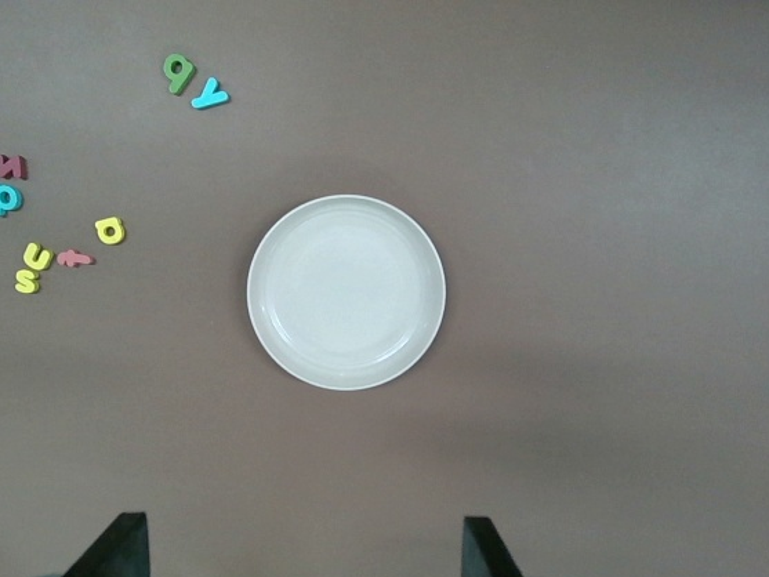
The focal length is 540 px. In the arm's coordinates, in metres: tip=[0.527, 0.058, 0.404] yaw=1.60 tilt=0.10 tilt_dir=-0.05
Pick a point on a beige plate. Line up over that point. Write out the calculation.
Beige plate: pixel (347, 291)
Spot straight below the gripper: (334, 306)
Error right in the image ≈ 0.013 m
Error up in the image ≈ 0.016 m
Image right, in the arm's axes = (cos(yaw), sin(yaw)) = (cos(1.60), sin(1.60)) = (-0.029, 1.000)
Image up, in the arm's axes = (-sin(yaw), cos(yaw)) = (-1.000, -0.029)
Move = error right * image right + error up * image up = 0.013 * (-0.029, 1.000) + 0.016 * (-1.000, -0.029) = (-0.016, 0.013) m
New position = tip + move = (0.527, 0.058) + (-0.016, 0.013) = (0.511, 0.071) m
Distance to move = sqrt((-0.016)^2 + 0.013^2) = 0.021 m
Lined up already (within 0.02 m)? 0.021 >= 0.02, so no
